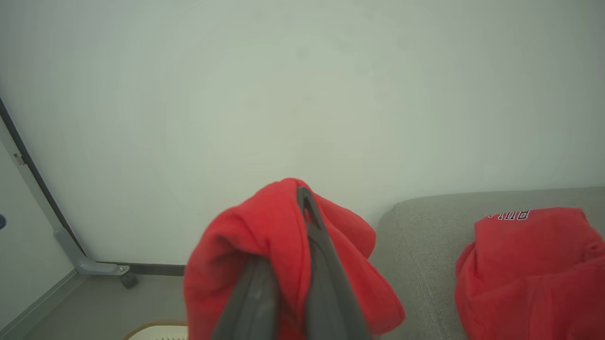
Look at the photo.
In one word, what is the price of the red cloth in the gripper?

Unknown

Is it the case that the spot at pixel <498, 15> lies farther from the camera than the spot at pixel <142, 122>? Return a boolean.

false

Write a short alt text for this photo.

A gripper holding red cloth near a grey padded seat.

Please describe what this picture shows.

A dark gripper holds a bunched piece of red cloth in front of a pale wall, with more red fabric lying on a grey padded surface to the right.

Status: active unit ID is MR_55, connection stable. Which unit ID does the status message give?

MR_55

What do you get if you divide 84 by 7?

Dividing 84 by 7 gives 12.

At what distance from the camera does the red garment at <246, 245> appear?

0.071 m or so.

